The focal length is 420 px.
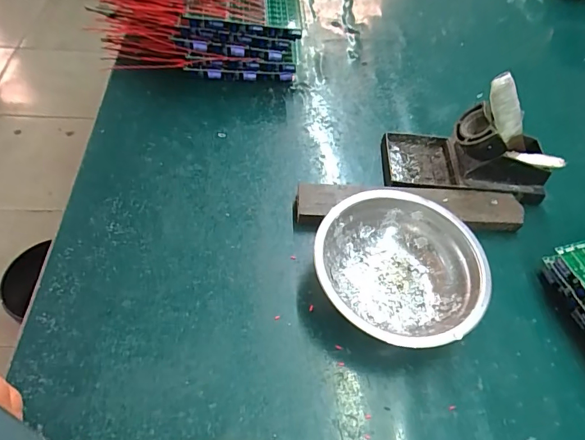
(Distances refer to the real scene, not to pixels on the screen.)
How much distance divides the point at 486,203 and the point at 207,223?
251 mm

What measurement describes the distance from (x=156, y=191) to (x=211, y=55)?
0.171 metres

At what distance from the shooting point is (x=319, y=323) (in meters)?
0.317

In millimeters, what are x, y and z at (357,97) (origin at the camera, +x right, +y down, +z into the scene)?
(74, -139, 473)

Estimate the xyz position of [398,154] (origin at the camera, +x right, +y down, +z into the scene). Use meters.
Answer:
(0.107, -0.066, 0.421)

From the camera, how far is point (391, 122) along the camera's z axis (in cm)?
46.0

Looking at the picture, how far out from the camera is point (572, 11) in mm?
691

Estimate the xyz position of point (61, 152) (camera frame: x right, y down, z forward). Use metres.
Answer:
(-0.706, -0.206, 1.273)

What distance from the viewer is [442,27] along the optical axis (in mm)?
591

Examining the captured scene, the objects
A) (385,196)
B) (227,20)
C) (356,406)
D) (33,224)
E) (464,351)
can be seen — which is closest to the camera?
(356,406)

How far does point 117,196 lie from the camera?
36.5 cm

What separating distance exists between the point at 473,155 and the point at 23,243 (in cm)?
119.3

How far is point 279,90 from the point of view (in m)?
0.468

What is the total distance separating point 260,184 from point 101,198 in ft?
0.458

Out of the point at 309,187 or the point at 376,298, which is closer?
the point at 376,298

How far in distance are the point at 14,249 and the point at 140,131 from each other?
0.966m

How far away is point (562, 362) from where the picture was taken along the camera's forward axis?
0.314 meters

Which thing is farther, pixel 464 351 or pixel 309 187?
pixel 309 187

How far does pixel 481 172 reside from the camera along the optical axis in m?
0.386

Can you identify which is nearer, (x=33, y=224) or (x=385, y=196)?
(x=385, y=196)

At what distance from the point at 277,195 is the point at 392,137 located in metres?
0.140

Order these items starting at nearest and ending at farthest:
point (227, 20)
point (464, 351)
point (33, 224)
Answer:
1. point (464, 351)
2. point (227, 20)
3. point (33, 224)

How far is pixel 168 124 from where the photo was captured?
0.427m
